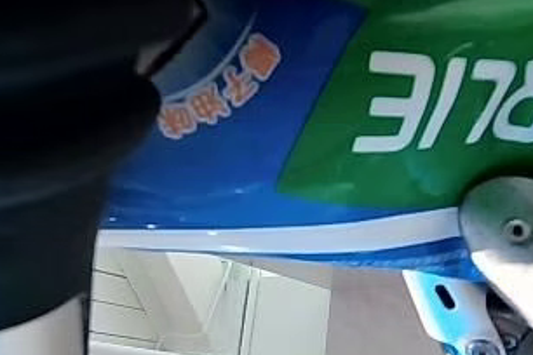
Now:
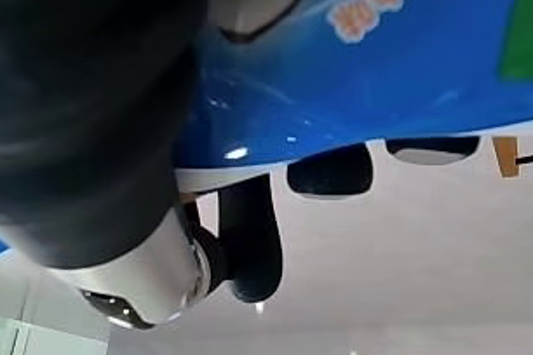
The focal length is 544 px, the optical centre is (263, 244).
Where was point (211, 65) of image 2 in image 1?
moved
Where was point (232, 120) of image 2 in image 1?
moved
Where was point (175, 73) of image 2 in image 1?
on the gripper
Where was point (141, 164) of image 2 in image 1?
on the gripper
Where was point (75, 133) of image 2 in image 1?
on the gripper
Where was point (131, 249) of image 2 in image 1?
on the gripper
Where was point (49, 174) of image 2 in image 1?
on the gripper
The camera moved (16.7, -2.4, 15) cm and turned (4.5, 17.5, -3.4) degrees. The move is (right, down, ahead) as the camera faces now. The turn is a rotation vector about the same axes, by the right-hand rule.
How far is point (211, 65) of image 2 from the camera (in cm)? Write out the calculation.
In image 1: it moved, so can't triangulate
Depth ≈ 8.7 cm
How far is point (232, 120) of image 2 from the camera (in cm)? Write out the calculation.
In image 1: it moved, so can't triangulate
Depth ≈ 9.6 cm
